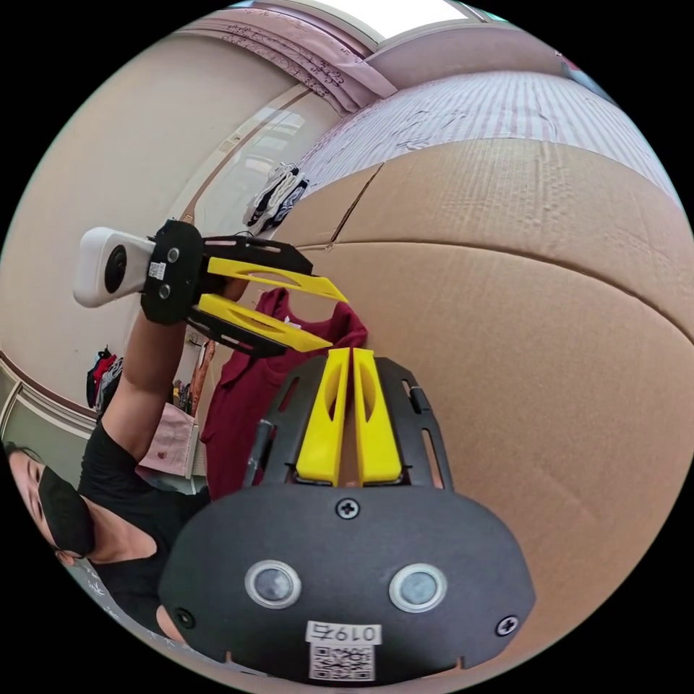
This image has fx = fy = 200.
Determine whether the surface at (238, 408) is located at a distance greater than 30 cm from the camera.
yes
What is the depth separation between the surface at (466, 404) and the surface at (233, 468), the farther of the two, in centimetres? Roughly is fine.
Looks like 27 cm.
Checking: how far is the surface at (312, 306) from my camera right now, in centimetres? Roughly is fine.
Roughly 41 cm.
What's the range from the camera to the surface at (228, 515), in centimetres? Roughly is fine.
4 cm or so.
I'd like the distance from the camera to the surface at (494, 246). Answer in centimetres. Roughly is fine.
It's roughly 19 cm from the lens.
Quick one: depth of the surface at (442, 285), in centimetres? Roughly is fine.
Approximately 23 cm.
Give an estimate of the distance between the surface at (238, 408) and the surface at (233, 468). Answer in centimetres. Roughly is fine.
My estimate is 17 cm.
